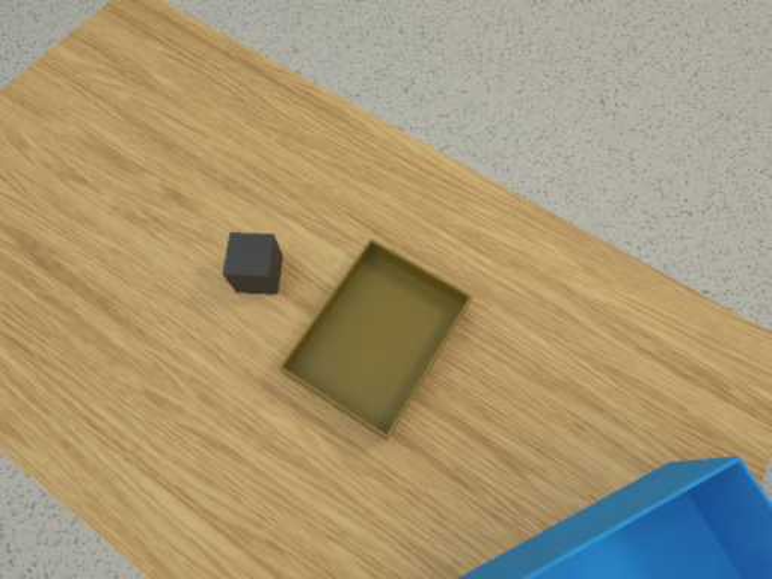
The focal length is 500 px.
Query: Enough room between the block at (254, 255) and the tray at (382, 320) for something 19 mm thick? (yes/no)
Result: yes
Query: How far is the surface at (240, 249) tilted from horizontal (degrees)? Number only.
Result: 0
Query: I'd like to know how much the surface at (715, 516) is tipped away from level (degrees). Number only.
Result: 90
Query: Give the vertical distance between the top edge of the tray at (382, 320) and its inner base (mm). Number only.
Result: 19
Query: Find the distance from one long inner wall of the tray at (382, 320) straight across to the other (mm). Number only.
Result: 86
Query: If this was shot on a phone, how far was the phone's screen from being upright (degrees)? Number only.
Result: 68
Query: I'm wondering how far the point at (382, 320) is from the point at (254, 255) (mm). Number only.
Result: 106
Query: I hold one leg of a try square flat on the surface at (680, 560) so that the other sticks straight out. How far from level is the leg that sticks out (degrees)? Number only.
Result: 90
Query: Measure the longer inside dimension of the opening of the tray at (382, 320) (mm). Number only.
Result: 116
